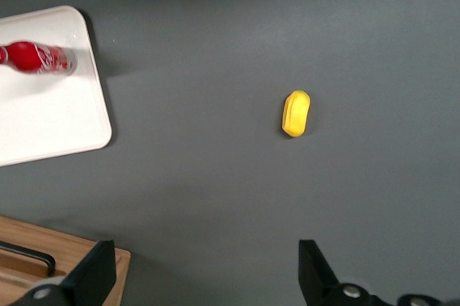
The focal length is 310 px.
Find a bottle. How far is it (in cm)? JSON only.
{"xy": [27, 57], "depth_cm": 46.1}
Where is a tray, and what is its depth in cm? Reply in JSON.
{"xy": [20, 118], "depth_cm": 61.0}
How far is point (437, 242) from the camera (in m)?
0.631
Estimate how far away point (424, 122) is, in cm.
58.7
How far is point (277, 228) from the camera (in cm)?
63.5
